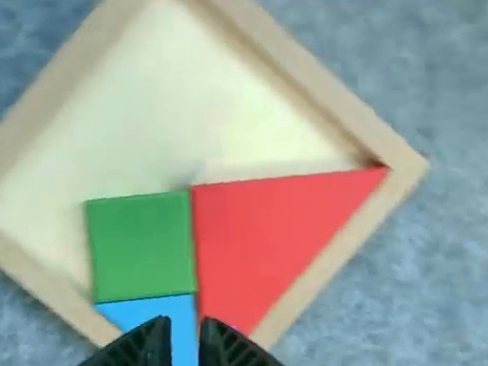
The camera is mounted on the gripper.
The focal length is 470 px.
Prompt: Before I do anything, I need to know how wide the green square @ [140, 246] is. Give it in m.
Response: About 0.034 m

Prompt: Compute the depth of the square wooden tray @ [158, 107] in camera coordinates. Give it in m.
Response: About 0.161 m

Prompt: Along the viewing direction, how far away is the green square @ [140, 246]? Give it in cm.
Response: About 15.8 cm

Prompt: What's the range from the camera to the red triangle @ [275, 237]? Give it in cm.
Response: About 16.0 cm

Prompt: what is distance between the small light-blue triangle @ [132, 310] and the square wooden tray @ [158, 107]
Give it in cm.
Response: About 7.0 cm

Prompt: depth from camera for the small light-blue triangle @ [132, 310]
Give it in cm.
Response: About 16.1 cm

